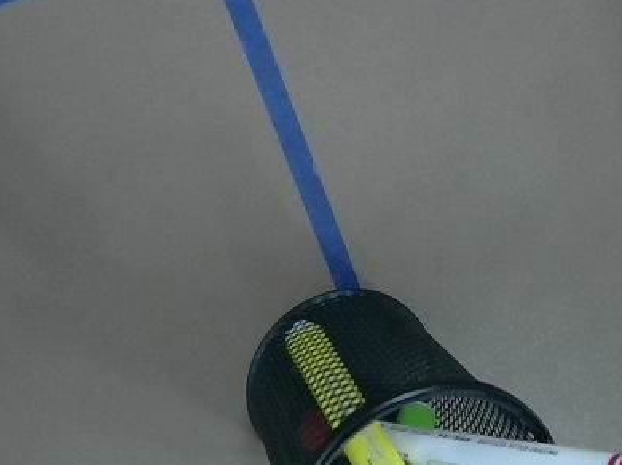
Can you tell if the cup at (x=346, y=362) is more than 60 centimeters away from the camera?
No.
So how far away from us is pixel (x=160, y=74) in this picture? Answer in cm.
Approx. 26 centimeters.
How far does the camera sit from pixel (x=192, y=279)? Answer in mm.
Approx. 287 millimeters.
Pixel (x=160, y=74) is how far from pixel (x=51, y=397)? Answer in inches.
Approx. 5 inches.
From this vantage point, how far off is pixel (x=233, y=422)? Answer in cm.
Approx. 31 centimeters.
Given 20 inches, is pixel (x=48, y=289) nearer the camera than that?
Yes.
